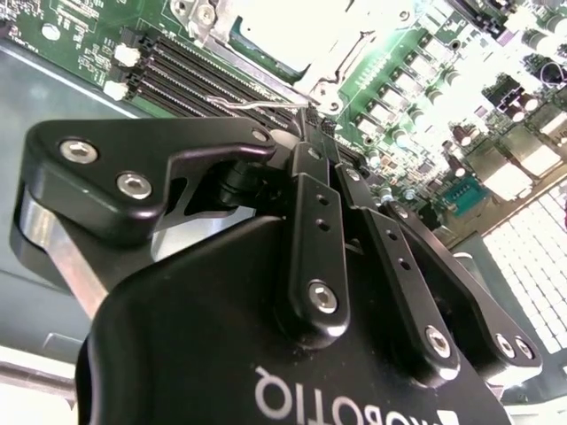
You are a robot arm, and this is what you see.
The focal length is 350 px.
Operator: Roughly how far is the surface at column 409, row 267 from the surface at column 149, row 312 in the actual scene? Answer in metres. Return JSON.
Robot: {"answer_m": 0.068}
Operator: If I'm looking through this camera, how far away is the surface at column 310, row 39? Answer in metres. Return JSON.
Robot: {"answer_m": 0.170}
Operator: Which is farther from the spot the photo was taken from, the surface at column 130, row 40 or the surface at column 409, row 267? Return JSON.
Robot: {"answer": "surface at column 130, row 40"}
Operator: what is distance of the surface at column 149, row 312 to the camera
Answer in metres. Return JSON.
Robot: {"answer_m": 0.059}
